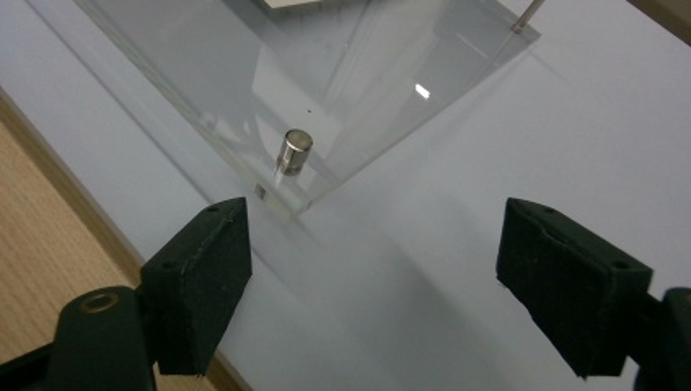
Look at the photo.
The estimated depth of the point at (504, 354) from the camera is 0.13 m.
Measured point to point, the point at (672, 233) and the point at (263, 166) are 0.20 m apart.
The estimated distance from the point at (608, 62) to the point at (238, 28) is 0.27 m.
